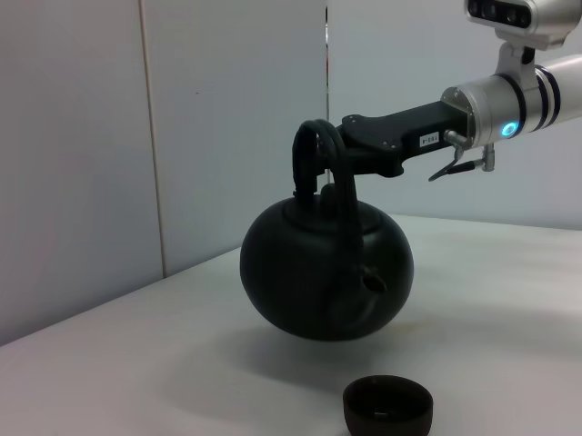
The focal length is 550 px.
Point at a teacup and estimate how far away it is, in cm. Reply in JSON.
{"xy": [387, 408], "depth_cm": 34.3}
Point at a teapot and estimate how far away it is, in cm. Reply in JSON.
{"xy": [326, 269], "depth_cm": 35.1}
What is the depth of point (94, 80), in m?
0.530
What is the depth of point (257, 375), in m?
0.411
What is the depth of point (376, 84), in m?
0.876
